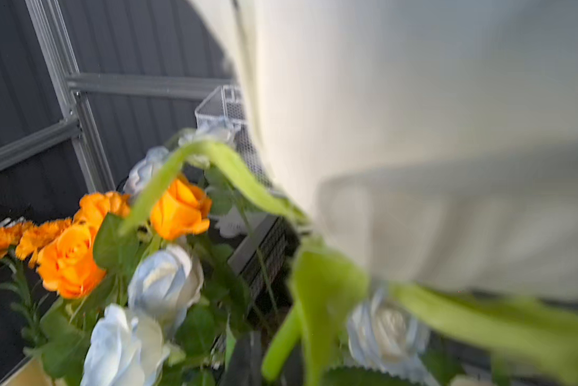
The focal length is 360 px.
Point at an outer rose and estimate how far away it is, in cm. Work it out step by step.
Location: (69, 272)
Endpoints: (62, 233), (77, 297)
Size in pixels = √((77 − 62)² + (297 − 233)²) = 66 px
Physical size ≈ 6.1 cm
Depth = focal length × physical size ÷ size in pixels = 360 × 6.1 ÷ 66 = 33.3 cm
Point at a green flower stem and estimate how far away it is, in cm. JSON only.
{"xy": [285, 341], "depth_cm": 8.8}
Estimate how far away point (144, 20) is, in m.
0.645
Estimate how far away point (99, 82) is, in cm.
74.9
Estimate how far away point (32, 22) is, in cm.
72.2
